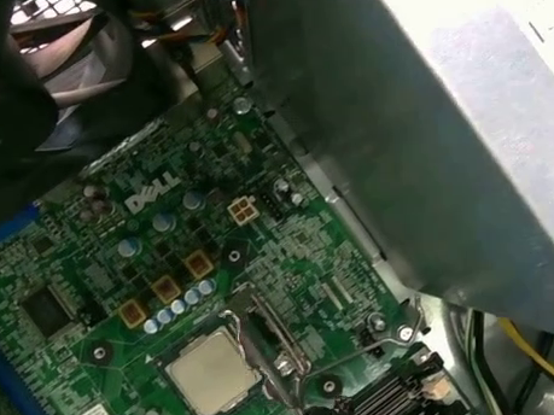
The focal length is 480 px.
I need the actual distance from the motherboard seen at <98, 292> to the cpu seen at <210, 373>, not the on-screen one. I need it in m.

0.063 m.

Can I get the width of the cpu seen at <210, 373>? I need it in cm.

3.3 cm.

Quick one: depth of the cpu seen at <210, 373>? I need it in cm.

21.5 cm.

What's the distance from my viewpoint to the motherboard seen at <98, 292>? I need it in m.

0.218 m.

